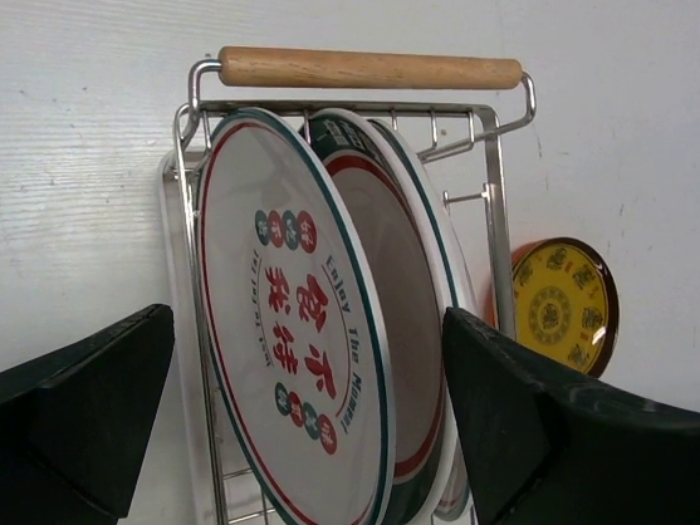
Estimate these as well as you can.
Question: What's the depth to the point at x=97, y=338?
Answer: 11.0 cm.

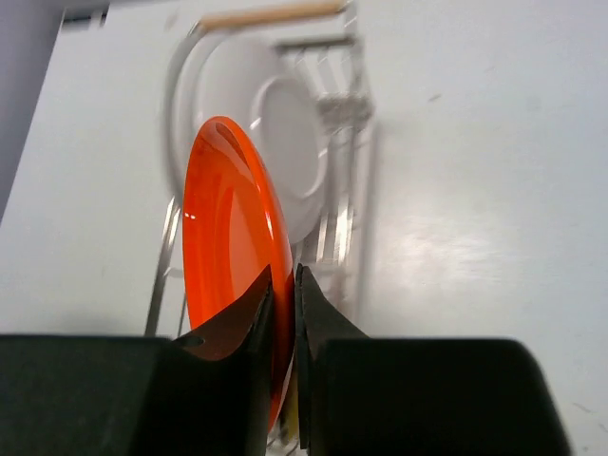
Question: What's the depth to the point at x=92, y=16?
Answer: 70.8 cm.

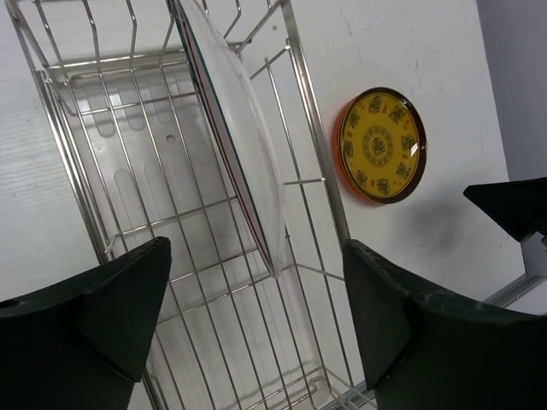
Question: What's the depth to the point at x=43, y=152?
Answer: 30.5 cm.

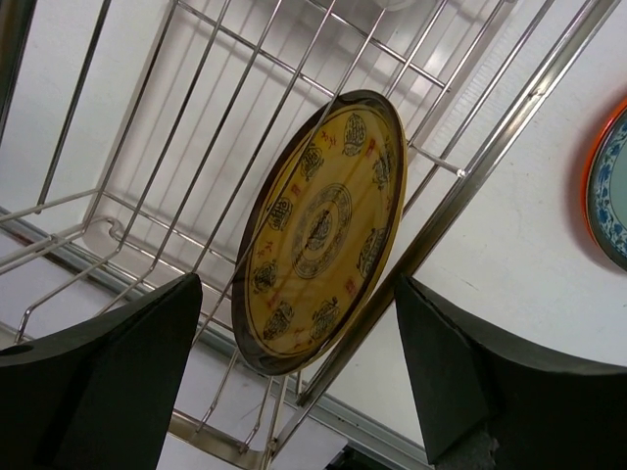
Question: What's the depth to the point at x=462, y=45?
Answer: 25.1 cm.

